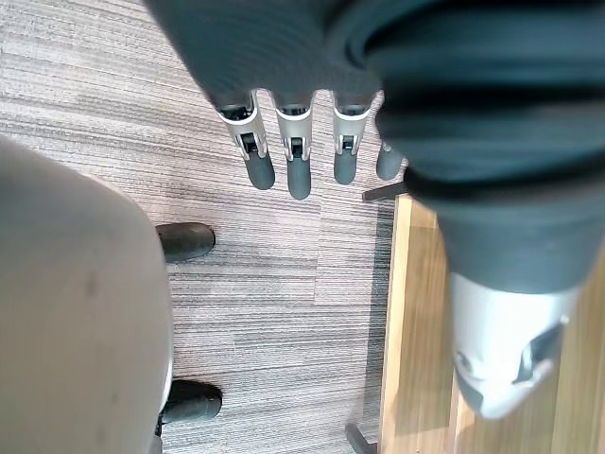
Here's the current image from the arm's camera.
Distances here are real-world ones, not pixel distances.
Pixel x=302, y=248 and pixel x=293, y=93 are 513 mm apart.
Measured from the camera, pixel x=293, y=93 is 79 mm away.
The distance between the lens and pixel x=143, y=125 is 482 mm.
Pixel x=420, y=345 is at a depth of 565 mm.
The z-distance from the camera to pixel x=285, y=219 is 572 mm.
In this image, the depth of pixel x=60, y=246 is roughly 116 mm.
